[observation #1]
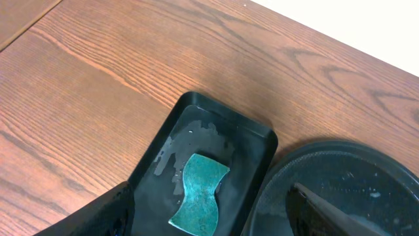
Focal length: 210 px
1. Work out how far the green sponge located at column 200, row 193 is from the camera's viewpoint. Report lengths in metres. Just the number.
0.333
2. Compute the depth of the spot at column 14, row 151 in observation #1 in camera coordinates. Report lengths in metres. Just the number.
0.364
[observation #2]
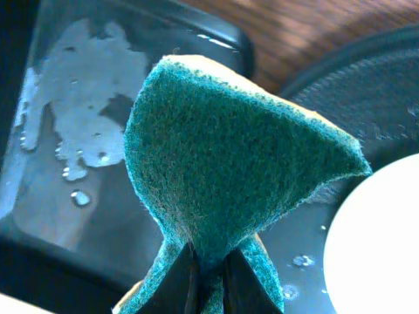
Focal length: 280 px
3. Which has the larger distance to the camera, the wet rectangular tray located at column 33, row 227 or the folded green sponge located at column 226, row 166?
wet rectangular tray
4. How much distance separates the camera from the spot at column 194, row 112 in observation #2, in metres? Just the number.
0.079
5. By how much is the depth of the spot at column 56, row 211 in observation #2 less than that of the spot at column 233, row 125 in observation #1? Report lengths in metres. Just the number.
0.136
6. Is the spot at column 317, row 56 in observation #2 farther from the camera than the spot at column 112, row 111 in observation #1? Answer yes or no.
No
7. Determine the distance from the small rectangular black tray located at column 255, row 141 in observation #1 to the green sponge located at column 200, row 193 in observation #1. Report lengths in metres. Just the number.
0.139
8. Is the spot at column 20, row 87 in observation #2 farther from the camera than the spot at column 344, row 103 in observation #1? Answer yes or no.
No
